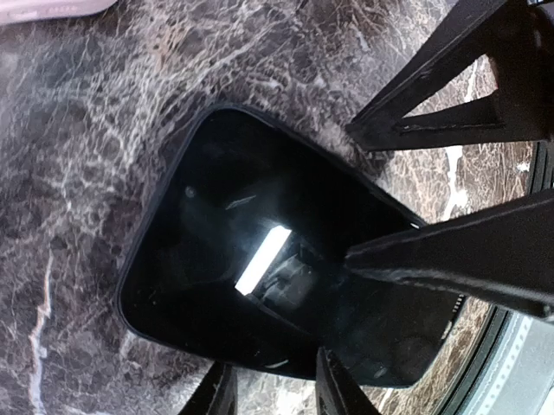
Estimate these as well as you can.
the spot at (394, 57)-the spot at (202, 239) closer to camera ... spot at (202, 239)
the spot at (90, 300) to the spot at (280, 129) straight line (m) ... 0.084
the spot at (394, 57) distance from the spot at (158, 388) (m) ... 0.182
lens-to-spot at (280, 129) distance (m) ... 0.088
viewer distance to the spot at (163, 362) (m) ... 0.093
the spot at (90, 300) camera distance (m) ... 0.084
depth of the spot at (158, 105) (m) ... 0.091
